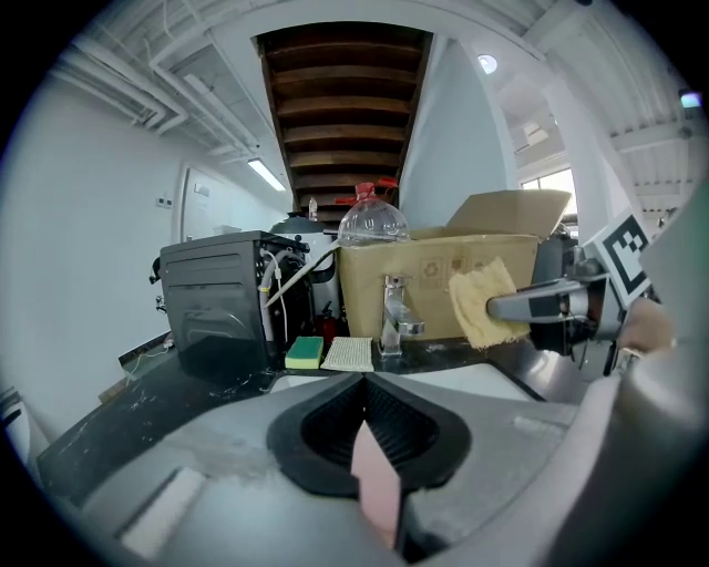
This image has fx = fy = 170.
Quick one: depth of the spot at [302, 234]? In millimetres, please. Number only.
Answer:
1180
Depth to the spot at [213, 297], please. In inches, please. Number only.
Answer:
19.0
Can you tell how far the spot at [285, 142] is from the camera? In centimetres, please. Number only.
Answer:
125.3
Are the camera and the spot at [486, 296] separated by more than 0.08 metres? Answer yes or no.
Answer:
yes
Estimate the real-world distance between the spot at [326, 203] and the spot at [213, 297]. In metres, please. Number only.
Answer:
1.889
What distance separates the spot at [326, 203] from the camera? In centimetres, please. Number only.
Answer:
200.1
